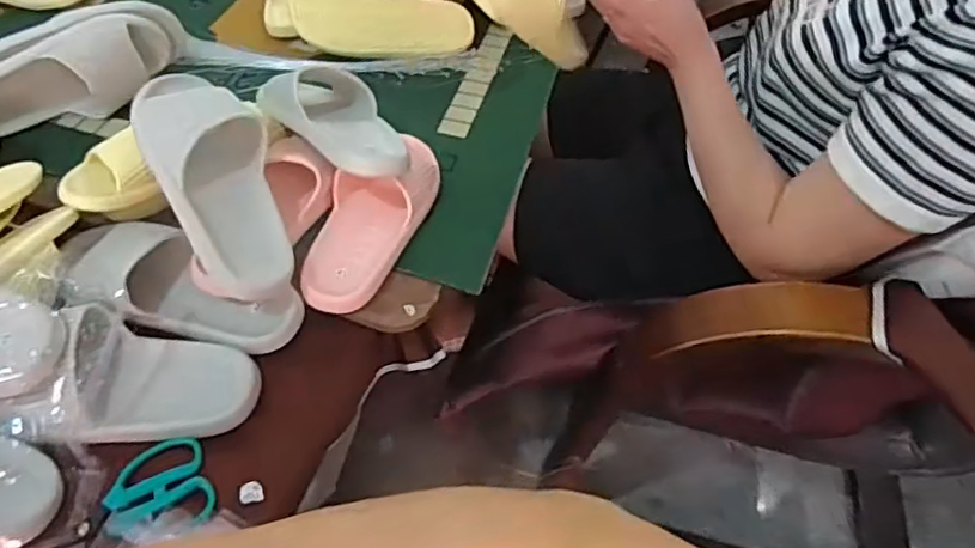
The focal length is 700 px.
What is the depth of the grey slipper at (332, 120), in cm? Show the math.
Edges: (276, 75), (403, 174)
True span across the line of sight ~ 18.6 cm
Span in pixels = sqrt((403 - 276)**2 + (174 - 75)**2) = 161 px
Depth = focal length * true span / span in pixels = 700 * 18.6 / 161 = 80.9 cm
